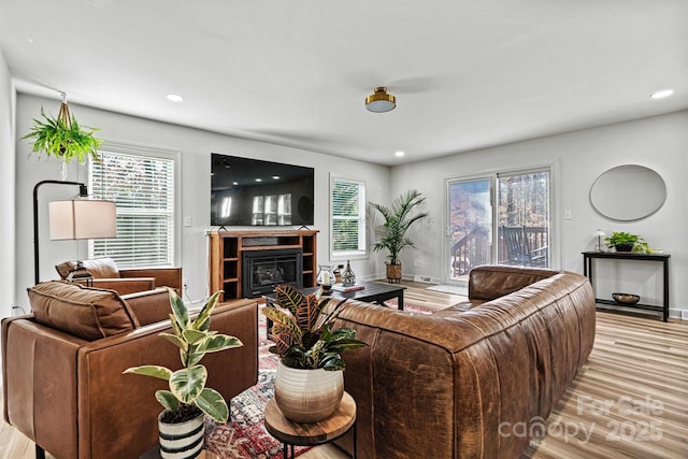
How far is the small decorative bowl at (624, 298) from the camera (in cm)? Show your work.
Endpoints: (611, 296), (640, 300)
Actual span ≈ 33.2 cm
Apparent span = sqrt((640 - 611)^2 + (300 - 296)^2) = 29 px
Focal length ≈ 330 px
Distance = focal length * actual span / apparent span = 330 * 33.2 / 29 = 377.8 cm
